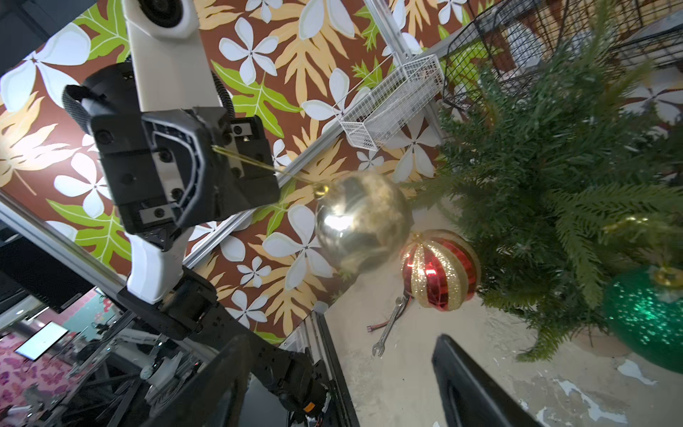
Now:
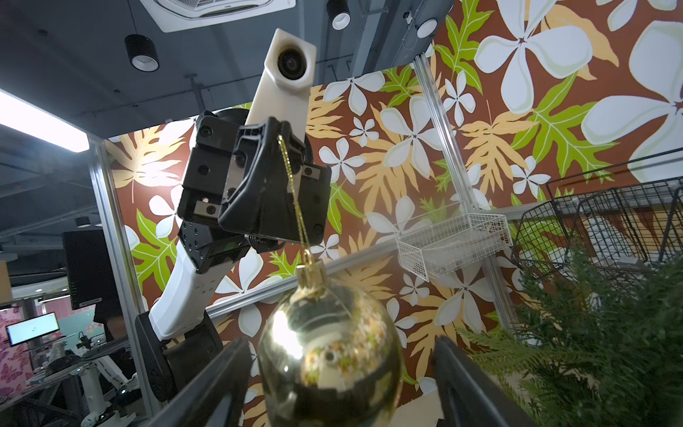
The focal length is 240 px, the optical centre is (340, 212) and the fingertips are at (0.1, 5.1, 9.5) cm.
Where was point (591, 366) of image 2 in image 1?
[493, 171]
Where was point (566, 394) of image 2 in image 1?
[480, 198]
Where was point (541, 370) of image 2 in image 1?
[463, 188]
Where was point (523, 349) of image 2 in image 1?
[449, 179]
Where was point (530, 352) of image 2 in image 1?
[450, 180]
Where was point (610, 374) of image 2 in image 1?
[503, 172]
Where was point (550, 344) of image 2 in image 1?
[468, 165]
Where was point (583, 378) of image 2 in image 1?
[490, 182]
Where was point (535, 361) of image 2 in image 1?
[456, 184]
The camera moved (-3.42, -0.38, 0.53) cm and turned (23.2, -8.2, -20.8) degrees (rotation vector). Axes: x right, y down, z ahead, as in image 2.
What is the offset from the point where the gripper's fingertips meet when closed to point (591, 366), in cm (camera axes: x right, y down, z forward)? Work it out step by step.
In image 1: (493, 171)
Lens distortion: small
With the camera's turn undone = (493, 171) rotated by (-23.2, 8.2, 20.8) degrees = (545, 345)
Disparity in x = 545 - 591 = -46 px
Pixels from centre = 545 - 340 = 205 px
Depth = (focal length * move right - pixels from centre * move ahead) / disparity = (240 * (-3.42) - 205 * 0.53) / (-46) = (-820.8 - 108.65) / (-46) = -929.45 / (-46) = 20.2 cm
Right of the camera ~ 21.3 cm
Down from the camera ~ 12.1 cm
From the fingertips = (right, down, depth) - fingertips = (21.3, 12.1, 20.2) - (0.1, 5.1, 9.5) = (21.2, 7.0, 10.7) cm
Would closing now pinch that exact spot? no
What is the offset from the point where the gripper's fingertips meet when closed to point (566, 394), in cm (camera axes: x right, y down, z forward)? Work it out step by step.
In image 1: (480, 198)
Lens distortion: small
With the camera's turn undone = (480, 198) rotated by (-23.2, 8.2, 20.8) degrees = (525, 373)
Disparity in x = 525 - 566 = -41 px
Pixels from centre = 525 - 340 = 185 px
Depth = (focal length * move right - pixels from centre * move ahead) / disparity = (240 * (-3.42) - 185 * 0.53) / (-41) = (-820.8 - 98.05) / (-41) = -918.85 / (-41) = 22.4 cm
Right of the camera ~ 21.2 cm
Down from the camera ~ 15.9 cm
From the fingertips = (right, down, depth) - fingertips = (21.2, 15.9, 22.4) - (0.1, 5.1, 9.5) = (21.1, 10.8, 12.9) cm
Would closing now pinch that exact spot? no
